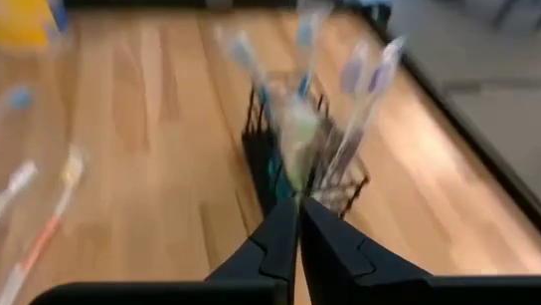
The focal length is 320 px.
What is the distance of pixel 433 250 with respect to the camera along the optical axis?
1.178 ft

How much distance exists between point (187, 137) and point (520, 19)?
11.893ft

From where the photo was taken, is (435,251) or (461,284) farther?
(435,251)

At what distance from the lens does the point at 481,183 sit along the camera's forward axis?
43.9 centimetres

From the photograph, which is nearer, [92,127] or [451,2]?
[92,127]

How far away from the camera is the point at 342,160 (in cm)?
28.6

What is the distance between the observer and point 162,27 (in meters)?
0.56

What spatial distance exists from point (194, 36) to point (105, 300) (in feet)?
1.88

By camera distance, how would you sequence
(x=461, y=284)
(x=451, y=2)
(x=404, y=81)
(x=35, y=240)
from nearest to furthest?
(x=461, y=284), (x=35, y=240), (x=404, y=81), (x=451, y=2)

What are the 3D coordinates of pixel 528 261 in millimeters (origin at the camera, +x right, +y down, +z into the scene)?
(302, 127, 369)

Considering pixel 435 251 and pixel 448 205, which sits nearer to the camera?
pixel 435 251

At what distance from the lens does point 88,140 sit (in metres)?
0.38

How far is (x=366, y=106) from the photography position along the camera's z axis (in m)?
0.25

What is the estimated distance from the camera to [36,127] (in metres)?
0.38

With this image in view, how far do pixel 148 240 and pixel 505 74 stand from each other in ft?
8.85

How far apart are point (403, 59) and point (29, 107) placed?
0.59 m

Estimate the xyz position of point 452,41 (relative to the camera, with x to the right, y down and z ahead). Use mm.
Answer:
(1372, -832, 2411)

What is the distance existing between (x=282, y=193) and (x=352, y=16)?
50.7cm

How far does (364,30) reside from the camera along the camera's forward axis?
0.66 m

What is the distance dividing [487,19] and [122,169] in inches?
132.83

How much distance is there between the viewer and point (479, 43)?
97.40 inches

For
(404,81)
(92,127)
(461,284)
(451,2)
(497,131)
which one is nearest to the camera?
(461,284)

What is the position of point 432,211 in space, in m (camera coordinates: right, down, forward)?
(0.199, 0.073, 0.394)
